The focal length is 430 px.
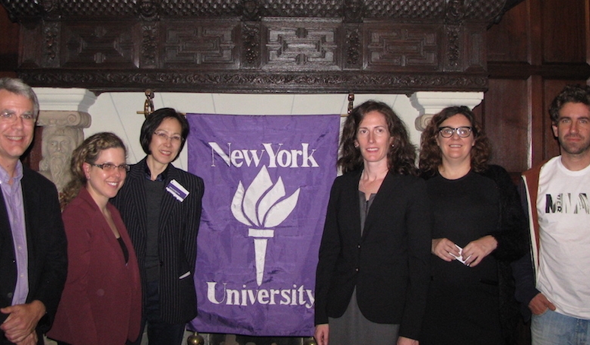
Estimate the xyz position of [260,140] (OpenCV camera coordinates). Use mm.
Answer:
(-200, -186, 2492)

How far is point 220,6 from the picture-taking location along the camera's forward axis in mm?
2400

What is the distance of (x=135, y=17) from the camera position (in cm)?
244

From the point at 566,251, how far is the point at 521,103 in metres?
1.16

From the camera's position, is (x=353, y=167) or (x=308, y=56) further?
(x=308, y=56)

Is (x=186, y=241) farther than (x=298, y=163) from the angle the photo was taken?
No

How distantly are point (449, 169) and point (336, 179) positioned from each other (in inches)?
20.0

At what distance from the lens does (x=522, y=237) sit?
71.6 inches

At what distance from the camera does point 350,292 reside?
5.38ft

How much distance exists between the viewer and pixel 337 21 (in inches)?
97.2

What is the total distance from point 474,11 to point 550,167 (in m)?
0.96

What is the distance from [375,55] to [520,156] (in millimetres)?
1132

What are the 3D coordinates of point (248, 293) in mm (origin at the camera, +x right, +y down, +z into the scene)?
(-267, 693, 2444)

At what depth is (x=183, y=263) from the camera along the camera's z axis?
2.07 metres

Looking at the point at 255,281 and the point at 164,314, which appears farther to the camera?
the point at 255,281

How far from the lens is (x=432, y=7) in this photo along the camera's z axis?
7.91 feet

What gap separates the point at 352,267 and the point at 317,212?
831 millimetres

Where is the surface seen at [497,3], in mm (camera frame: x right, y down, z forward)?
(1105, -922, 2395)

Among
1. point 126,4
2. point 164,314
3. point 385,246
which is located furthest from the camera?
point 126,4

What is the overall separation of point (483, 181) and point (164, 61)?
1.78 m

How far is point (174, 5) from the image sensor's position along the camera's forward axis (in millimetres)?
2392

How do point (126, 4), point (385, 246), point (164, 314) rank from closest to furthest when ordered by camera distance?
point (385, 246)
point (164, 314)
point (126, 4)

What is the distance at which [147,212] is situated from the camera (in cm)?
203
